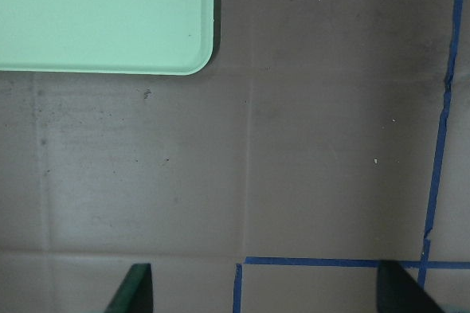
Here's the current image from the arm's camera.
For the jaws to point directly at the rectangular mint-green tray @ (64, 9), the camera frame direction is up.
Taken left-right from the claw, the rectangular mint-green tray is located 0.205 m left.
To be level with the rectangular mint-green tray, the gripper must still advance 0.268 m.
